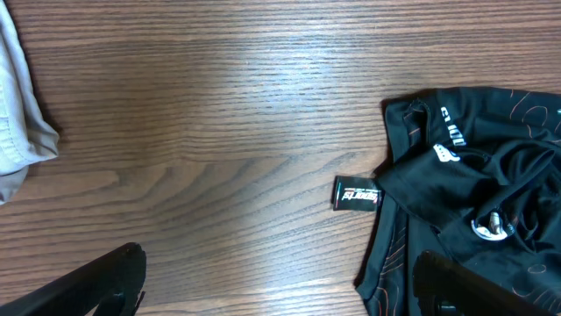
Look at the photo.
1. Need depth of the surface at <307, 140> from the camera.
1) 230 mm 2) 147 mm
1
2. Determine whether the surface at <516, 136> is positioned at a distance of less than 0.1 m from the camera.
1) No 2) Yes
1
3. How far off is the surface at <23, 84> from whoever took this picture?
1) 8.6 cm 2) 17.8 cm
2
